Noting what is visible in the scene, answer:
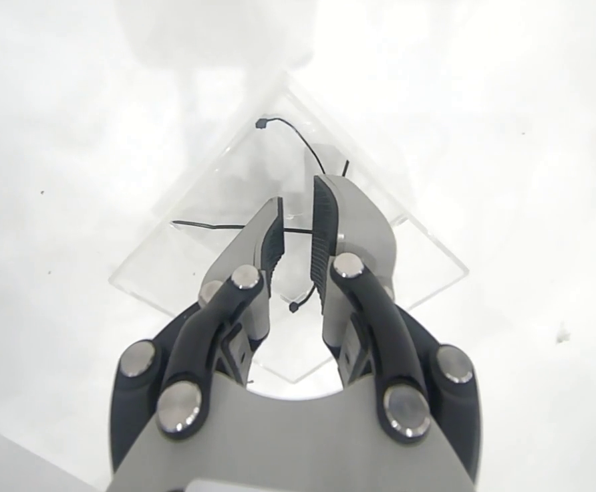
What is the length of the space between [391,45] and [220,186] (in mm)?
94

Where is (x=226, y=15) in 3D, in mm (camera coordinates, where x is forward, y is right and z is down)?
(95, -27, -85)

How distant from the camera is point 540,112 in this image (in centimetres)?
11.9

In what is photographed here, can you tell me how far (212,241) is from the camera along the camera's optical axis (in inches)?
6.14

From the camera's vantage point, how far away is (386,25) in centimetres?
9.9

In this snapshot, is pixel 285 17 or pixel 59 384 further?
pixel 59 384

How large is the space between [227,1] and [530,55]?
0.119 metres

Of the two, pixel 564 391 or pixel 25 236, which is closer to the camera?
pixel 25 236

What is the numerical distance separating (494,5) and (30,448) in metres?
0.422

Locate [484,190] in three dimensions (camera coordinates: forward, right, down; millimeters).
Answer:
(141, 90, -28)

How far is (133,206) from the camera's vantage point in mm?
142

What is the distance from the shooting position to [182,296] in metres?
0.179

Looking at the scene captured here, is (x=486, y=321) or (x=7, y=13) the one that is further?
(x=486, y=321)

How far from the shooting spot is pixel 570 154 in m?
0.131

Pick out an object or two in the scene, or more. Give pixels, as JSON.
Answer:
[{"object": "clear tray", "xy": [431, 267]}]

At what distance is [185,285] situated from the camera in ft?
0.571

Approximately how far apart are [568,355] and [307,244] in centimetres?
19.6

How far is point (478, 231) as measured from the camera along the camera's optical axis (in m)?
0.155
